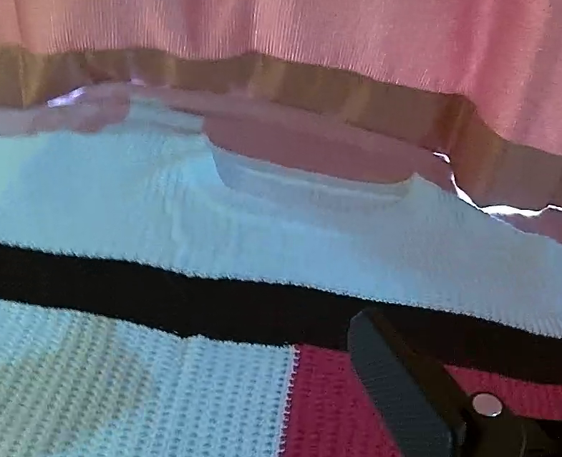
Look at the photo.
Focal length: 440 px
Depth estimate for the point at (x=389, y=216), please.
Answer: approx. 14.1 inches
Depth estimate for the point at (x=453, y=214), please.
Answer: approx. 14.9 inches
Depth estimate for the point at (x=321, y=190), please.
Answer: approx. 14.5 inches
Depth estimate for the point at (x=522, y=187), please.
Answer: approx. 16.0 inches
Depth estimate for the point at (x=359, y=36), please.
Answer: approx. 14.9 inches
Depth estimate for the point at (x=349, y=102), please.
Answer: approx. 16.9 inches
